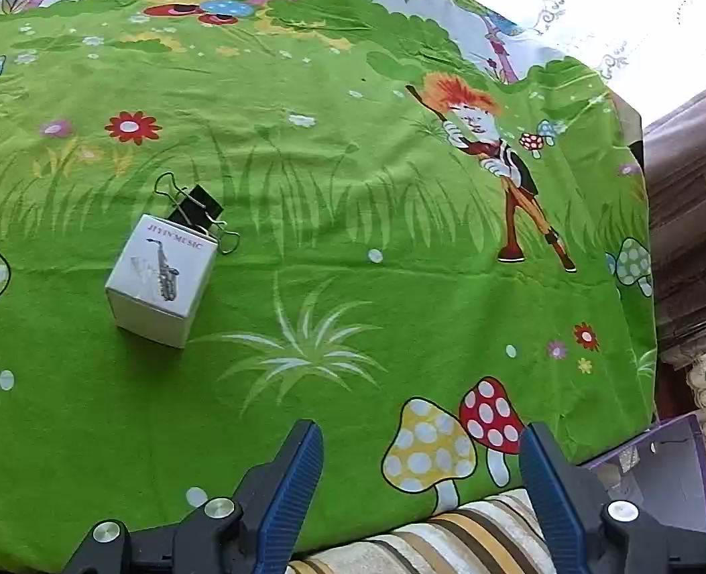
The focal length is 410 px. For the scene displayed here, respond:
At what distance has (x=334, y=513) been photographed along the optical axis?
7.30 inches

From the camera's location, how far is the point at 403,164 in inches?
12.66

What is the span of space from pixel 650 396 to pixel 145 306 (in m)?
0.45

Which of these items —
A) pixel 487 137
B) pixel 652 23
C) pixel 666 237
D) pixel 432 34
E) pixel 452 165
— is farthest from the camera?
pixel 666 237

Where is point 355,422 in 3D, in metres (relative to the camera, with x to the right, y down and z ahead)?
(0.000, 0.072, 0.213)

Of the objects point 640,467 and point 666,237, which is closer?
point 640,467

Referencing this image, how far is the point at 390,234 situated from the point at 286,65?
18.6cm

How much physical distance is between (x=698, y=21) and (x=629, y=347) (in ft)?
2.58

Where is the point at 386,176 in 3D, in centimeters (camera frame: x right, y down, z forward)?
(2.4, -8.4, 30.4)

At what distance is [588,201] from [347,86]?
283 mm

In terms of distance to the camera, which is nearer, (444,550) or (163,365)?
(444,550)

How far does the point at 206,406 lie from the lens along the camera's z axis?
0.19 m

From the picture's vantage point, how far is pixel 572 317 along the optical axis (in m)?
0.33

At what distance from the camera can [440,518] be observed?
0.653ft

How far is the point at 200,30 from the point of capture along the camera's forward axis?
1.004 ft

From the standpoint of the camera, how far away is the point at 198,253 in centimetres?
17.5

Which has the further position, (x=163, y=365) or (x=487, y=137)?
(x=487, y=137)

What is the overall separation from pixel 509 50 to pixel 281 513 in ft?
2.10

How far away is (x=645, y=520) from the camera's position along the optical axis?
57 millimetres

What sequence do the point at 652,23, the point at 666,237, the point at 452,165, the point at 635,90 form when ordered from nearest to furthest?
the point at 452,165, the point at 652,23, the point at 635,90, the point at 666,237

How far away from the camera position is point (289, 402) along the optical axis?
0.20m

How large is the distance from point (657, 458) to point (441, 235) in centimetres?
43.4

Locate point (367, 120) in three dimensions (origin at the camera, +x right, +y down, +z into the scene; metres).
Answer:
(0.008, -0.142, 0.332)
